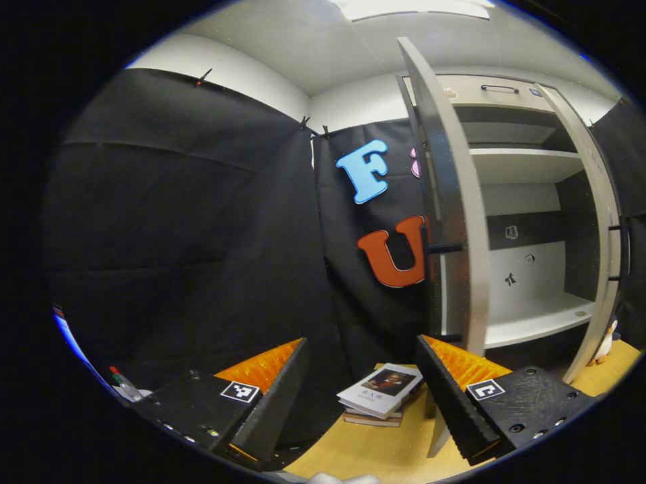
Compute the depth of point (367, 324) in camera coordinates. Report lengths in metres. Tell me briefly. 0.941 m from the camera.
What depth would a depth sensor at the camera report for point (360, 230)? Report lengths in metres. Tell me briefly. Maybe 0.955 m.
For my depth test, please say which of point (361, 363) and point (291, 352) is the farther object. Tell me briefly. It would be point (361, 363).
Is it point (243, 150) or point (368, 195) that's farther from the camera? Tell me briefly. Looks like point (368, 195).
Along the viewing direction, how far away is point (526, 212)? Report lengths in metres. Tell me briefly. Roughly 0.420 m from the viewpoint.
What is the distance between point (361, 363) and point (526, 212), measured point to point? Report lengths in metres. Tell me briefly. Roughly 1.072 m.
